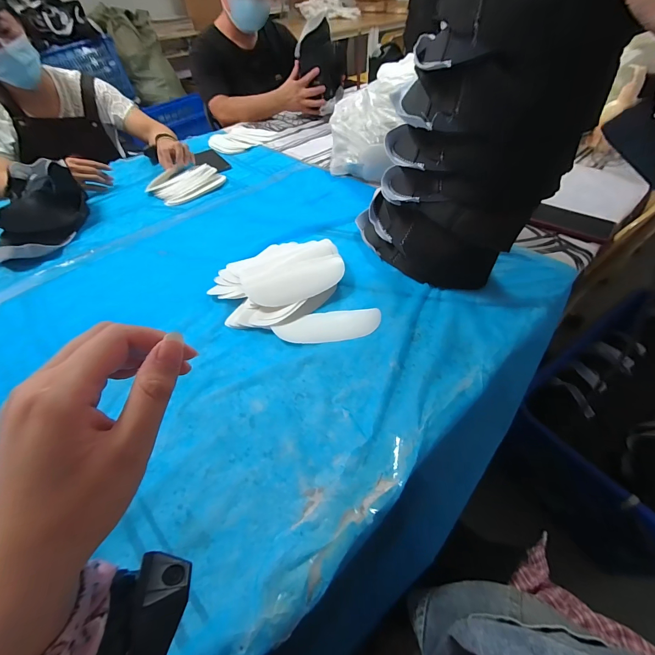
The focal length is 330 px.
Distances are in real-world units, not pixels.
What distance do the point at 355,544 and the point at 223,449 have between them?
181 millimetres

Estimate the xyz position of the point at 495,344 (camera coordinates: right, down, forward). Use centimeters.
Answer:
(24.3, 2.5, 47.8)

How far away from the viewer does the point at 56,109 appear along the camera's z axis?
1011 mm

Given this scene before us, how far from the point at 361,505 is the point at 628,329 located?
3.287ft

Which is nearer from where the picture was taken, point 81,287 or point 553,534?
point 81,287

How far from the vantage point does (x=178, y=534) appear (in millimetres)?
342

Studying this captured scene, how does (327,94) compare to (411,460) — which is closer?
(411,460)

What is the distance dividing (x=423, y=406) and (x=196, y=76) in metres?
1.452

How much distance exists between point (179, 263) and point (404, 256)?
1.383ft

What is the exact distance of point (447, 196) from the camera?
1.586ft

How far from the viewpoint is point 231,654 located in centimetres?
27.5

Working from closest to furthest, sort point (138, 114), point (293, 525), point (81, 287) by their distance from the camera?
point (293, 525) → point (81, 287) → point (138, 114)

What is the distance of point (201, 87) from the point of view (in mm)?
1254

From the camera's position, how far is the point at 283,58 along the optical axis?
1.370 m

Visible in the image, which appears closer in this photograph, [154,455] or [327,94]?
[154,455]

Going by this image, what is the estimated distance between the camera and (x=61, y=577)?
0.143 m

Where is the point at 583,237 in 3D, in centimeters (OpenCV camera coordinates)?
(48.4, -17.1, 62.4)

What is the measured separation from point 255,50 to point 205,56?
0.196 m

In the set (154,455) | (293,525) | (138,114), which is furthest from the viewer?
(138,114)

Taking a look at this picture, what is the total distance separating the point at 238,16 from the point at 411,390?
1.407 meters

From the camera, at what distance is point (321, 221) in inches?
28.14

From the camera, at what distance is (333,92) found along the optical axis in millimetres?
1125

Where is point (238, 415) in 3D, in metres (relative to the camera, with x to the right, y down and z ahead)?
(-0.113, 0.113, 0.422)
